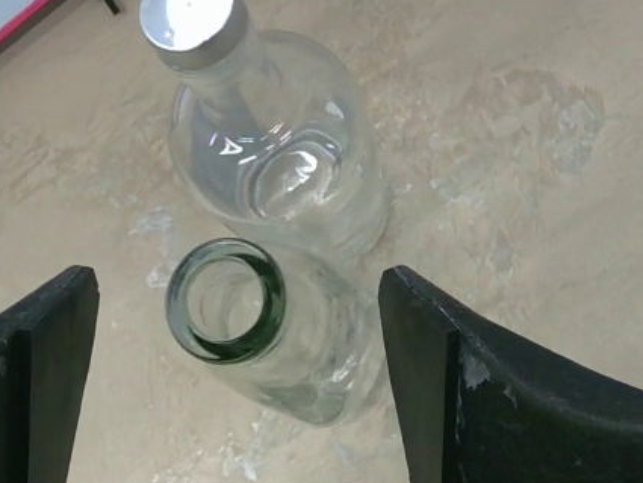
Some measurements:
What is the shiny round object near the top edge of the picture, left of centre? It is the silver-coloured cap of a clear glass bottle.
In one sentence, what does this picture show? It shows a dark two-fingered gripper positioned around an open glass bottle, with a capped glass bottle just behind it.
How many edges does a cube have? Twelve edges
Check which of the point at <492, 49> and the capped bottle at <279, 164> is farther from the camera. point at <492, 49>
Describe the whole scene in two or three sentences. Two clear glass bottles stand close together on a worn beige surface, seen from above. One has a silver cap, while the nearer one is open and has a green-tinted rim. Two dark gripper fingers reach in from the left and right sides of the picture.
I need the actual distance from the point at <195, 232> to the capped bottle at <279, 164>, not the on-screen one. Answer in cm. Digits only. 17.2
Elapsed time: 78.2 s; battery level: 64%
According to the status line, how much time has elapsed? The elapsed time is 78.2 seconds.
